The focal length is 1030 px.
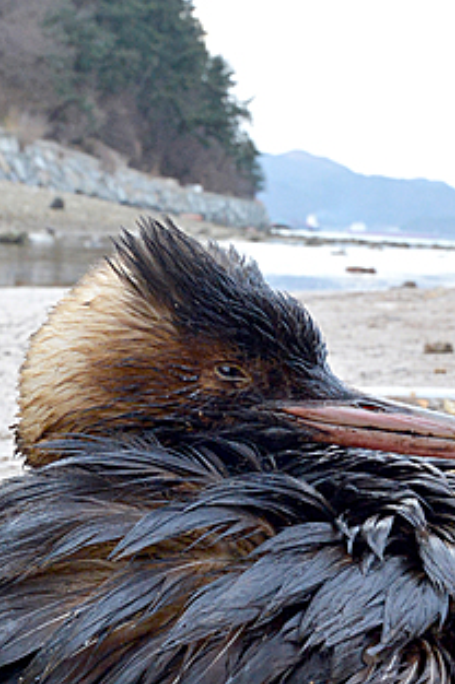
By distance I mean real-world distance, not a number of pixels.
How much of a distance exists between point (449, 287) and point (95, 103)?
44105mm

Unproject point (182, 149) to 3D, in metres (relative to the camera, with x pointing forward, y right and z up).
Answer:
(69.16, -2.88, 12.38)

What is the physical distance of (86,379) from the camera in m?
2.24

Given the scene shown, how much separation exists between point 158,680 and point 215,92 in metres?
70.0

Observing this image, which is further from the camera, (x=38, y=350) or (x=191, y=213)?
(x=191, y=213)

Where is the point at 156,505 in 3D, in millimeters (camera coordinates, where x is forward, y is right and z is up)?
(1833, -127, -295)

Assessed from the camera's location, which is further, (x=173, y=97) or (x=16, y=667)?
(x=173, y=97)

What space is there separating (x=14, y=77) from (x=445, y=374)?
49484 mm

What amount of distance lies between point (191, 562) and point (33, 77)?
181 ft

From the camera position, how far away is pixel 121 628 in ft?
5.15

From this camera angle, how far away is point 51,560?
5.53 ft

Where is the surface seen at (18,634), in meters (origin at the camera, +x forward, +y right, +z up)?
(1.60, -0.33, -0.46)

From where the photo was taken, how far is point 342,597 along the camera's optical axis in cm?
155

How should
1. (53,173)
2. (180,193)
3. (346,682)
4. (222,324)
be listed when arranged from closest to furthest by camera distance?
(346,682)
(222,324)
(53,173)
(180,193)

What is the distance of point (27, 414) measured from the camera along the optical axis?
2.32 metres

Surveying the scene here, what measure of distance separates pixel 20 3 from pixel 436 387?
5100 cm

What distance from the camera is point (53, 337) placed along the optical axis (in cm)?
230

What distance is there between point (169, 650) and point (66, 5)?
59.8 m

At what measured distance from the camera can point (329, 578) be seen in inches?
62.8

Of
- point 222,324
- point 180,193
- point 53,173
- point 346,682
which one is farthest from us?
point 180,193

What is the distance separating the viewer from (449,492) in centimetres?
182

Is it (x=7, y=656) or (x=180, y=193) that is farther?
(x=180, y=193)

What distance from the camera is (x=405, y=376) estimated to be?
7164mm
